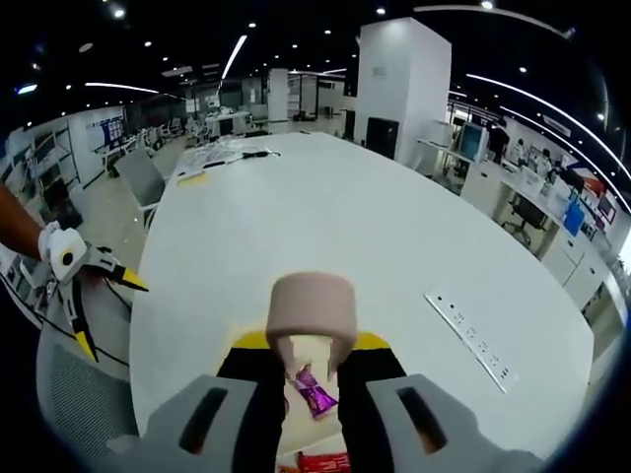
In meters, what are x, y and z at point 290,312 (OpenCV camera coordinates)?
(-0.007, 0.023, 0.062)

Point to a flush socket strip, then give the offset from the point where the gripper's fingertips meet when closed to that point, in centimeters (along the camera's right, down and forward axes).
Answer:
[471,335], offset (29.7, 13.2, 15.7)

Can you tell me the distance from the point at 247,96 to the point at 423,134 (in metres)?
5.919

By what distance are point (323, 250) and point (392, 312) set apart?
20.6cm

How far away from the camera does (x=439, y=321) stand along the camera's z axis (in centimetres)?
32.1

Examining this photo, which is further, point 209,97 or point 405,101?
point 209,97

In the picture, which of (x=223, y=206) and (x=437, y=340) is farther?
(x=223, y=206)

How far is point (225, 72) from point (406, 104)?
6066 mm

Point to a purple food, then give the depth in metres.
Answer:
[315, 391], 0.219 metres

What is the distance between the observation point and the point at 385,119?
7.447 feet

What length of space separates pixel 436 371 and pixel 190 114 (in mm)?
7879

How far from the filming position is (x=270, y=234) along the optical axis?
0.513 metres

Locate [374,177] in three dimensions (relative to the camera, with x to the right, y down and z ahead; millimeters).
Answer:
(264, -264, 847)

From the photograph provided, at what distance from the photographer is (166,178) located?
1.370m

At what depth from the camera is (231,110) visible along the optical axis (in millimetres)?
4871

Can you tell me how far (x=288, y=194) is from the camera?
2.238 ft

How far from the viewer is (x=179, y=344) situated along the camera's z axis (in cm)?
26.9

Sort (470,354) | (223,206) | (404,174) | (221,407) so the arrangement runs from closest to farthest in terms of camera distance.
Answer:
(221,407), (470,354), (223,206), (404,174)

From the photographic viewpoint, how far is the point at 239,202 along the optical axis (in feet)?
2.093
